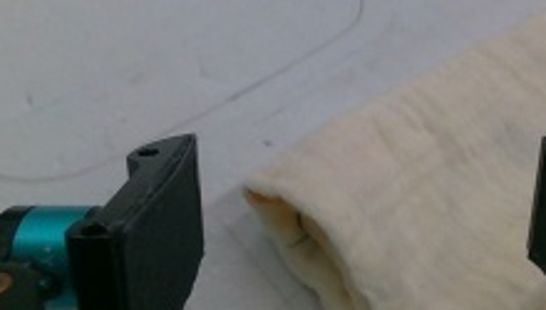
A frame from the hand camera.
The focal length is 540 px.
Is pixel (291, 301) or is pixel (120, 55) the farther one from the camera?
=> The more distant is pixel (120, 55).
Can you tell how far pixel (217, 50) is from the camera?
=> About 172 mm from the camera.
Estimate depth: pixel (380, 140).
=> The camera is 142 mm from pixel (380, 140).
100 mm: is pixel (413, 100) farther than that from the camera?
=> Yes
Estimate the camera's range to pixel (343, 140).
=> About 139 mm from the camera.
